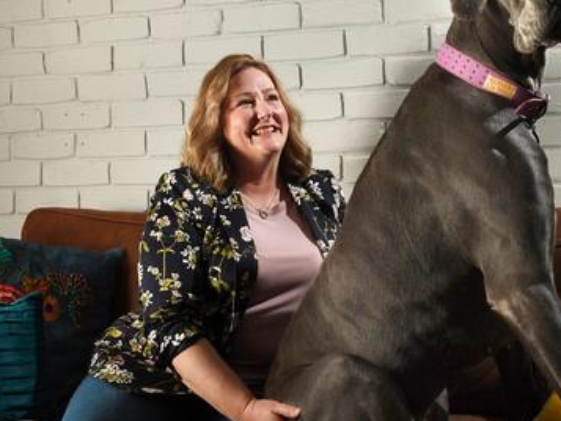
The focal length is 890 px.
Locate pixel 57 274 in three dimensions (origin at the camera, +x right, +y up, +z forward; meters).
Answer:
(-0.54, -0.15, 2.18)

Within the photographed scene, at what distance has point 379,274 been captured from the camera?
1312 millimetres

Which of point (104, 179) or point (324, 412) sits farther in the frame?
point (104, 179)

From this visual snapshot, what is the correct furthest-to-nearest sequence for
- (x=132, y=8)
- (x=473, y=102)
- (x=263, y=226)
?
1. (x=132, y=8)
2. (x=263, y=226)
3. (x=473, y=102)

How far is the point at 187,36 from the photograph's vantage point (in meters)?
2.57

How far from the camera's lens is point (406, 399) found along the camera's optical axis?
4.24 ft

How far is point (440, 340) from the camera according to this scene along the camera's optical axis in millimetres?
1282

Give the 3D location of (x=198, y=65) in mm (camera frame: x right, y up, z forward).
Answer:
(-235, 420, 2569)

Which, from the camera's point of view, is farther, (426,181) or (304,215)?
(304,215)

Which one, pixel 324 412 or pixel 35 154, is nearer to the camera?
pixel 324 412

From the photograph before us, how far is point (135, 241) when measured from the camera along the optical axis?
7.57ft

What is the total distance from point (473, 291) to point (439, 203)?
0.14 meters

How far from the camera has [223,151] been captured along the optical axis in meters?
1.92

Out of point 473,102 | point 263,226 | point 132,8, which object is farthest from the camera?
point 132,8

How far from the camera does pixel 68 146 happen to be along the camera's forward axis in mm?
2756

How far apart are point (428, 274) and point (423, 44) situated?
1.19m

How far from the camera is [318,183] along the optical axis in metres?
2.00

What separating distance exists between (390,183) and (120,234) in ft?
3.85

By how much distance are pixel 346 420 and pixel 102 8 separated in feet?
5.81

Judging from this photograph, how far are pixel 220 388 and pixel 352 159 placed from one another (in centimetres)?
99

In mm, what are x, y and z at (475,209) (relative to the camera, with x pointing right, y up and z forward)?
(269, 1, 1211)

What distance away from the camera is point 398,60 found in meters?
2.35

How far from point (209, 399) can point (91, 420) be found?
232mm
